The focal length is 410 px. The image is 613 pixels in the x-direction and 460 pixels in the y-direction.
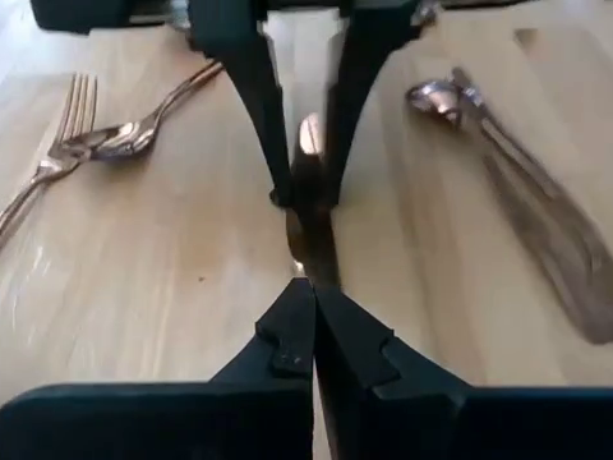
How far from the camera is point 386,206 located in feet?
0.633

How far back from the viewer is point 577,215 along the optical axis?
189 millimetres

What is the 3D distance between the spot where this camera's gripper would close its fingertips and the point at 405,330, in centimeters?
6.1

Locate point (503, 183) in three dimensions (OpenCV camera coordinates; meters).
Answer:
(0.093, -0.022, 0.201)

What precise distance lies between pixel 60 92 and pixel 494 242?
0.856 ft

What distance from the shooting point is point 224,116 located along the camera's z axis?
23.3 centimetres

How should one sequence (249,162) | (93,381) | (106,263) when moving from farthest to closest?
(249,162)
(106,263)
(93,381)

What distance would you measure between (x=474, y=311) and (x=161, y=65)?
0.766 feet

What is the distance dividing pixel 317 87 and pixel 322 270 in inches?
4.97

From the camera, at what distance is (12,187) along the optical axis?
20.2cm

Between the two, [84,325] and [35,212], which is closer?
[84,325]

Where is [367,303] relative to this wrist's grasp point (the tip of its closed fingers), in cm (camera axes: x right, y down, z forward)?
(2.0, 0.9, 5.4)

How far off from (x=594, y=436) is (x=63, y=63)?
12.88 inches

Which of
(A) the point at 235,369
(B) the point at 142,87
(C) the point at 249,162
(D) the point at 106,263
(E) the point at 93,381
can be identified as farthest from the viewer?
(B) the point at 142,87

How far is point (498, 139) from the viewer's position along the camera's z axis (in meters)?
0.218

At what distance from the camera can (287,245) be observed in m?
0.181

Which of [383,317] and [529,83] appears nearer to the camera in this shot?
[383,317]

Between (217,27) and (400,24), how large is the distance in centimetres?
7.2

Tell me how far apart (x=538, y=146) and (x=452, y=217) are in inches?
2.69

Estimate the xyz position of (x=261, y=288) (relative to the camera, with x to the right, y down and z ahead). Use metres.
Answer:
(-0.019, 0.024, 0.168)

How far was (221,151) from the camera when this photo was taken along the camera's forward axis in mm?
216

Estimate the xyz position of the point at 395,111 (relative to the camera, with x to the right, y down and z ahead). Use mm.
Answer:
(49, -65, 233)

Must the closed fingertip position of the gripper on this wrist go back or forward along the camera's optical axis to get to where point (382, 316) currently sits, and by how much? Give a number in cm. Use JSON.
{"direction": "forward", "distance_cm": 5.1}

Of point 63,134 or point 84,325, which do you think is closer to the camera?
point 84,325

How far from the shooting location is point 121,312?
0.161 meters

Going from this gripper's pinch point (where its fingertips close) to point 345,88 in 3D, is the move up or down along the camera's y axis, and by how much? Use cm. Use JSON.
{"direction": "up", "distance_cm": 7.8}

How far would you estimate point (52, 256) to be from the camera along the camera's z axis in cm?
17.7
